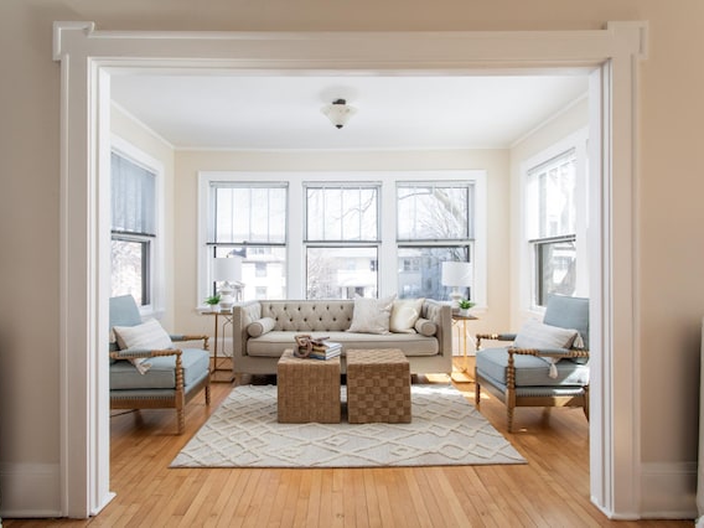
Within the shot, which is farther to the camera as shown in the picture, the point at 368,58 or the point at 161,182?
the point at 161,182

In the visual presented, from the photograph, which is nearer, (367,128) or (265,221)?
(367,128)

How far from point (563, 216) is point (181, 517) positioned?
4274 mm

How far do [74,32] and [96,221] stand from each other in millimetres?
931

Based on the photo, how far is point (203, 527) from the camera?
210 cm

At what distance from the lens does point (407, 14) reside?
2277 millimetres

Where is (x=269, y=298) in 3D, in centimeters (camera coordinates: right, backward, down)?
(-111, -601, 46)

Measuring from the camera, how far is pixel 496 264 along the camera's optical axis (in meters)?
5.90

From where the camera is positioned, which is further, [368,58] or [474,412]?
[474,412]

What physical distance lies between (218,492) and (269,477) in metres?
0.30

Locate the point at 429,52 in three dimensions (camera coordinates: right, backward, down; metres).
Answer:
(0.39, -2.25, -1.06)

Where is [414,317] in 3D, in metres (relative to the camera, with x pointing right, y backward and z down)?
(0.67, -4.80, 0.58)

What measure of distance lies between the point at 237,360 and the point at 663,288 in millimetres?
3592

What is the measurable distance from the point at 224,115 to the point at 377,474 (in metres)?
3.75

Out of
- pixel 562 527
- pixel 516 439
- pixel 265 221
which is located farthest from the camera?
pixel 265 221

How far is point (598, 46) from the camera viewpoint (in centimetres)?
223

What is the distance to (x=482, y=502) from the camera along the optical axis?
7.65ft

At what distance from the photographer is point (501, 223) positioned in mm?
5894

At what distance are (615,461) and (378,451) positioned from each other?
1359mm

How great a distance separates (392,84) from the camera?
12.8 feet

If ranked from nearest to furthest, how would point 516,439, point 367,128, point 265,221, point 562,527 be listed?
point 562,527 → point 516,439 → point 367,128 → point 265,221

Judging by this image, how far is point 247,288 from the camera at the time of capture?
6.02m

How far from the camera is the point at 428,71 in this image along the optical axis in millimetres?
2319
